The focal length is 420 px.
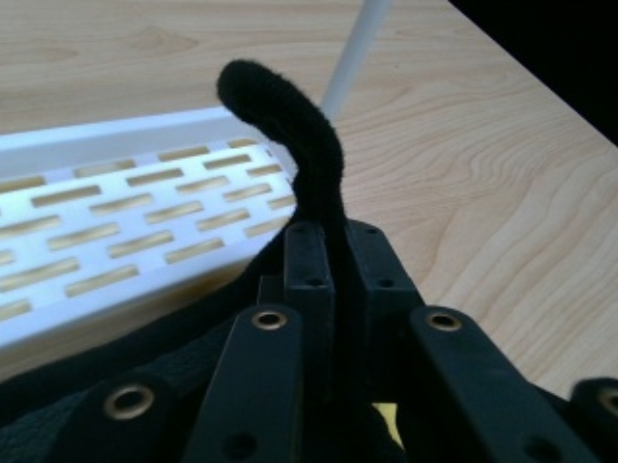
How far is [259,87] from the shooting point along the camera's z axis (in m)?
0.074

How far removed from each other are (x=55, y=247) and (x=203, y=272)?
48 millimetres

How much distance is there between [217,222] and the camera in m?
0.158

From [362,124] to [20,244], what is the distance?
184mm

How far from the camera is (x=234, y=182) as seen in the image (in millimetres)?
172

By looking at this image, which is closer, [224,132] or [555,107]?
[224,132]

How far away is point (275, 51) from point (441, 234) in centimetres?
15.3

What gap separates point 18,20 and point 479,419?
0.850 feet

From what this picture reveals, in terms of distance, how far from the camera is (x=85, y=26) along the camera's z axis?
0.217m

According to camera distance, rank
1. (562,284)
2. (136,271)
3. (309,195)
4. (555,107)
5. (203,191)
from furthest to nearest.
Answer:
(555,107)
(562,284)
(203,191)
(136,271)
(309,195)

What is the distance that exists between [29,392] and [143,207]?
0.239ft

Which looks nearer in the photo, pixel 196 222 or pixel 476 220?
pixel 196 222

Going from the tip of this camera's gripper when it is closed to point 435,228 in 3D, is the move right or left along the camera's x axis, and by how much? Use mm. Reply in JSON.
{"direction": "right", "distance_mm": 60}

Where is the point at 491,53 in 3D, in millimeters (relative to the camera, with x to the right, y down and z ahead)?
(162, -159, 378)

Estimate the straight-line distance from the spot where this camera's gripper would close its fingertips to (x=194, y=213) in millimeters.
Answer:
65

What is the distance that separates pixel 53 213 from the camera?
13.7 centimetres

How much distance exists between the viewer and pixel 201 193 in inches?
6.42

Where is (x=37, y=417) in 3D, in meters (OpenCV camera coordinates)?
(-0.058, 0.040, 0.086)

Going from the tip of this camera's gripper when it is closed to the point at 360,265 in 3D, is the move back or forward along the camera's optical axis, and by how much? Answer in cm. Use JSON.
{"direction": "back", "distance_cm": 3.1}

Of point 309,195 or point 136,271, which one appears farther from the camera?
point 136,271

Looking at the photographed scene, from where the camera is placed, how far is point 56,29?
8.18 inches

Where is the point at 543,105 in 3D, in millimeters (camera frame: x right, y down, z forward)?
(192, -104, 351)

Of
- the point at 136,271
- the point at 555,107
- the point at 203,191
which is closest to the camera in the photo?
the point at 136,271

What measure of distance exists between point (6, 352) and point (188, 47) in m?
0.187

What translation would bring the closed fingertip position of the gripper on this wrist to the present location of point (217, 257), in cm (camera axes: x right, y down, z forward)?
(-3.7, 0.2, 3.2)

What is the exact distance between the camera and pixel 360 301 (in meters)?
0.079

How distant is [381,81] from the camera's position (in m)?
0.285
